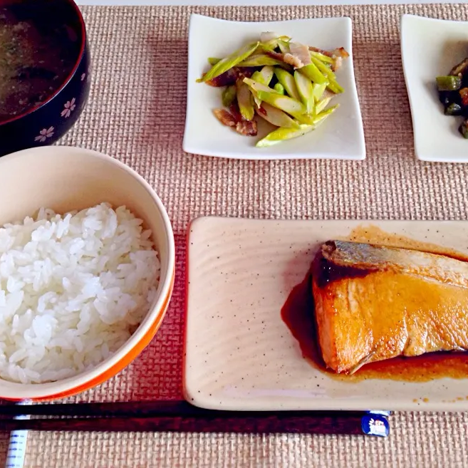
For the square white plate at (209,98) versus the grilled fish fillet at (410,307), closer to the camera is the grilled fish fillet.
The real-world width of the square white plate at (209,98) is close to ten centimetres.
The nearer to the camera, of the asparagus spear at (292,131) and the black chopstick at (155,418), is the black chopstick.
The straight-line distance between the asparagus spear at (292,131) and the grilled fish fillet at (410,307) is twelve centimetres.
